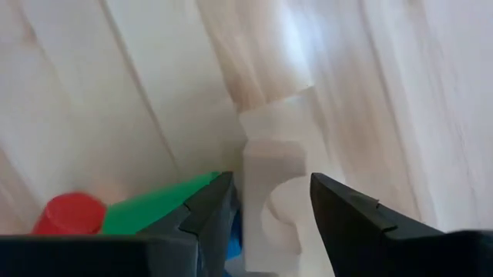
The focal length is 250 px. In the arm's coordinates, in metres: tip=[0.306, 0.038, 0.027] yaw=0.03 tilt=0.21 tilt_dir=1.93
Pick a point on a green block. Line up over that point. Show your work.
Green block: at (158, 205)
Spot straight below the gripper: (274, 177)
Offset right in the image ≈ -0.058 m
Offset up in the image ≈ -0.016 m
Image right, in the arm's axes = (cos(yaw), sin(yaw)) = (cos(0.03), sin(0.03)) = (1.000, 0.030)
Image up, in the arm's axes = (-sin(yaw), cos(yaw)) = (-0.030, 1.000)
Move = offset right · image right + offset up · image up = -0.058 · (1.000, 0.030) + (-0.016) · (-0.030, 1.000) = (-0.058, -0.018) m
Target = tip + move = (0.306, 0.038) + (-0.058, -0.018) = (0.248, 0.020) m
Length of the move = √((-0.058)² + (-0.018)²) = 0.061 m
Lined up before moving (within 0.02 m)? 0.061 ≥ 0.02, so no
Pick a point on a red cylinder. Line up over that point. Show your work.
Red cylinder: at (72, 213)
Spot straight below the gripper: (274, 177)
Offset right in the image ≈ -0.108 m
Offset up in the image ≈ -0.024 m
Image right, in the arm's axes = (cos(yaw), sin(yaw)) = (cos(0.03), sin(0.03)) = (1.000, 0.030)
Image up, in the arm's axes = (-sin(yaw), cos(yaw)) = (-0.030, 1.000)
Move = offset right · image right + offset up · image up = -0.108 · (1.000, 0.030) + (-0.024) · (-0.030, 1.000) = (-0.107, -0.027) m
Target = tip + move = (0.306, 0.038) + (-0.107, -0.027) = (0.199, 0.011) m
Length of the move = √((-0.107)² + (-0.027)²) = 0.110 m
Lined up before moving (within 0.02 m)? 0.110 ≥ 0.02, so no
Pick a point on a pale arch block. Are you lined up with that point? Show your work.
Pale arch block: at (276, 193)
Spot straight below the gripper: (274, 177)
Offset right in the image ≈ 0.002 m
Offset up in the image ≈ -0.008 m
Image right, in the arm's axes = (cos(yaw), sin(yaw)) = (cos(0.03), sin(0.03)) = (1.000, 0.030)
Image up, in the arm's axes = (-sin(yaw), cos(yaw)) = (-0.030, 1.000)
Move = offset right · image right + offset up · image up = 0.002 · (1.000, 0.030) + (-0.008) · (-0.030, 1.000) = (0.002, -0.008) m
Target = tip + move = (0.306, 0.038) + (0.002, -0.008) = (0.308, 0.030) m
Length of the move = √(0.002² + (-0.008)²) = 0.008 m
Lined up (within 0.02 m)? 0.008 < 0.02, so yes
